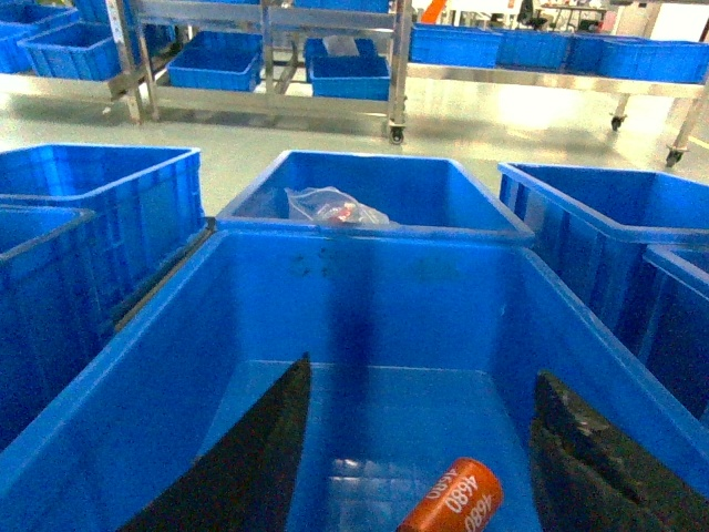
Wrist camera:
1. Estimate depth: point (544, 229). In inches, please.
27.7 inches.
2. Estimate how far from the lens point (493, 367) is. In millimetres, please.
502 millimetres.
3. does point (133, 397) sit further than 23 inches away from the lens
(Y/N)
N.
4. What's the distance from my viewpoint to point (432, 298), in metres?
0.482 metres.
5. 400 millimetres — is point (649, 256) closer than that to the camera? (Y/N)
N.
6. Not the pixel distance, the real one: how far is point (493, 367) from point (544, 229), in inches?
11.9 inches.
